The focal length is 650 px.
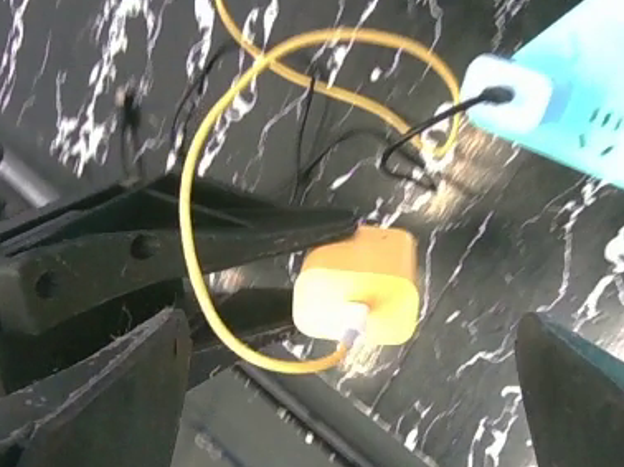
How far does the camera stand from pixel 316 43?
1.463 feet

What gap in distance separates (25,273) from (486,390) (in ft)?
0.951

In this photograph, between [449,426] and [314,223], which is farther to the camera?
[449,426]

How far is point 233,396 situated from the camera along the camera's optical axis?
49.1 centimetres

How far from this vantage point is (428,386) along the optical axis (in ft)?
1.340

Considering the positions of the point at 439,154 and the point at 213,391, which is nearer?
the point at 439,154

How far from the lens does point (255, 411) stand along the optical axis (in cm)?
48.1

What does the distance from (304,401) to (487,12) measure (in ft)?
0.944

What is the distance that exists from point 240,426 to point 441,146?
0.840ft

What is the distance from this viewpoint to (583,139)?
0.323 meters

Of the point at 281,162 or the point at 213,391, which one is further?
the point at 213,391

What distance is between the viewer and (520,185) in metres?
0.373

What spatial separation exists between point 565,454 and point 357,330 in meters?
0.109

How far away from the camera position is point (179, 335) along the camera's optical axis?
141 millimetres

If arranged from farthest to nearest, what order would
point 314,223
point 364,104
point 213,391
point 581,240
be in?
point 213,391 → point 364,104 → point 581,240 → point 314,223

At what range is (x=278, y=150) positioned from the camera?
0.466 metres

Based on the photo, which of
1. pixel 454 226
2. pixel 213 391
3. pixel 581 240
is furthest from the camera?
pixel 213 391

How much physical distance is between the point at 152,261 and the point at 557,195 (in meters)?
0.246

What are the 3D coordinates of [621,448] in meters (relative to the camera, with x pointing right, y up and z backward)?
(0.042, -0.029, -0.084)

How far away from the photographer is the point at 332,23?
0.439 metres

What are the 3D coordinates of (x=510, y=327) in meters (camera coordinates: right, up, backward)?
(0.119, -0.056, -0.378)

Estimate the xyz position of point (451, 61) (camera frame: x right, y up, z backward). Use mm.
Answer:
(86, 106, -394)

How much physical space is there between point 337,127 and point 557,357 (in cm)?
34.0
